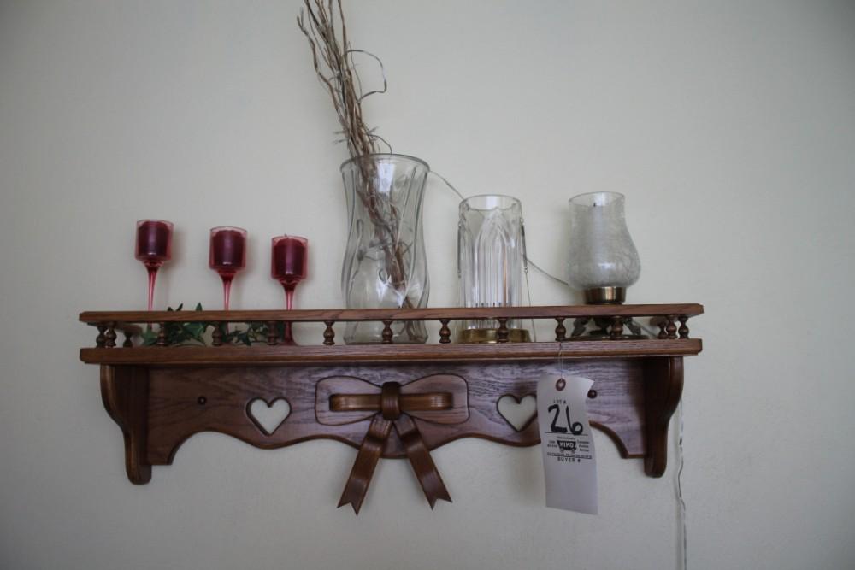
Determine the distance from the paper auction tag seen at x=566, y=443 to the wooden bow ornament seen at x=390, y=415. 24.5 centimeters
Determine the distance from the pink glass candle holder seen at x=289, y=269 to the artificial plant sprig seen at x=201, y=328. 14.5 centimeters
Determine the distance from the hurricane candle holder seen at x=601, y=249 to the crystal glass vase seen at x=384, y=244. 30.4 centimeters
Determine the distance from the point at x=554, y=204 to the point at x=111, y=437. 75.6 centimeters
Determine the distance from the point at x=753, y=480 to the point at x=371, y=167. 73.3 centimeters
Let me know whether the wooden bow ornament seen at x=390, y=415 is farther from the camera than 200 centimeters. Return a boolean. false
